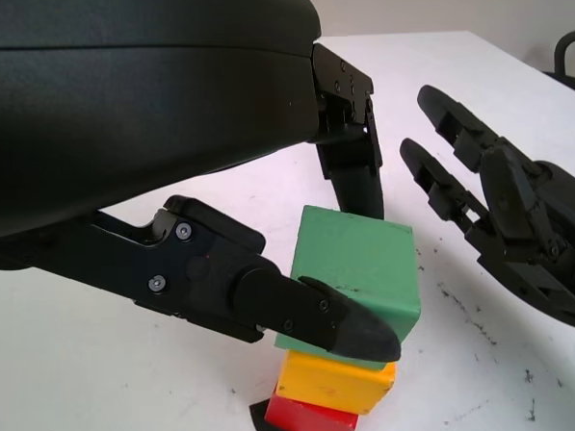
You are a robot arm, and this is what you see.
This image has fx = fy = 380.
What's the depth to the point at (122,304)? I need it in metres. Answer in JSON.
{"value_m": 0.272}
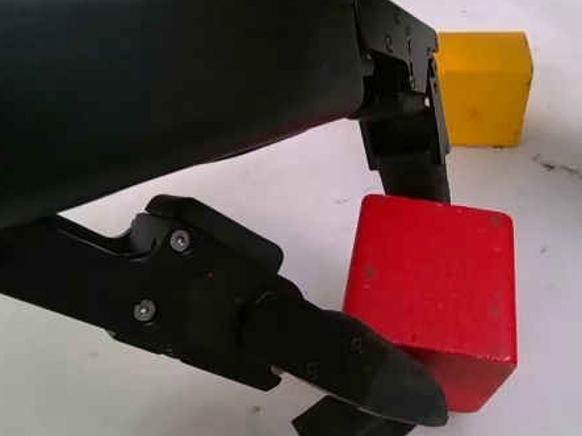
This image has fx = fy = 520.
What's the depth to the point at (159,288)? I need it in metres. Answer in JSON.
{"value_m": 0.086}
